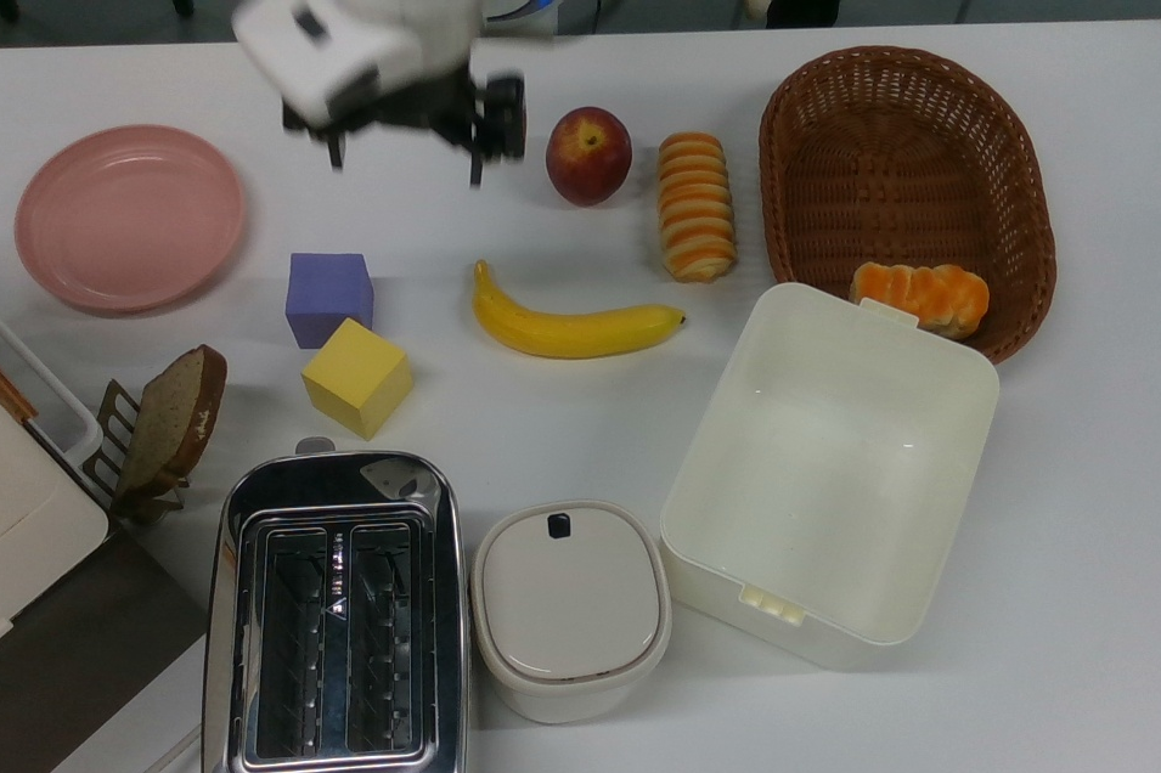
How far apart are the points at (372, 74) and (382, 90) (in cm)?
4.8
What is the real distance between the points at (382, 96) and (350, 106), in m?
0.08
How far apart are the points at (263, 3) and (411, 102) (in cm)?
9.9
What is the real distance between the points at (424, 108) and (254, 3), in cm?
11.2
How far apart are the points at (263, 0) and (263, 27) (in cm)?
1.4
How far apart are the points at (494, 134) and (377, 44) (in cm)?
17.2
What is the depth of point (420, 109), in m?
0.61
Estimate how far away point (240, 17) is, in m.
0.53
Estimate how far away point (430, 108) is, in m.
0.61
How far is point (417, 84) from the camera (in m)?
0.58
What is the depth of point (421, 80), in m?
0.58
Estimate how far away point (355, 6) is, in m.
0.52
